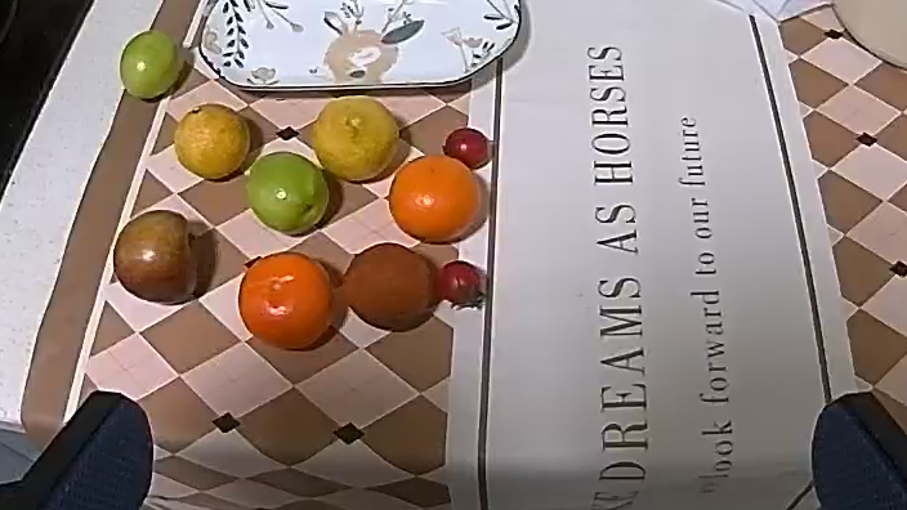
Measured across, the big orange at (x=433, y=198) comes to 0.063 m.
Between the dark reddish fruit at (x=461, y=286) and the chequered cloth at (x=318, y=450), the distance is 0.143 m.
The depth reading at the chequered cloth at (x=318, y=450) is 0.478 m.
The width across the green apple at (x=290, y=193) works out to 0.059 m.
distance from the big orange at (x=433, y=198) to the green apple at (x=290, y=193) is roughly 0.100 m
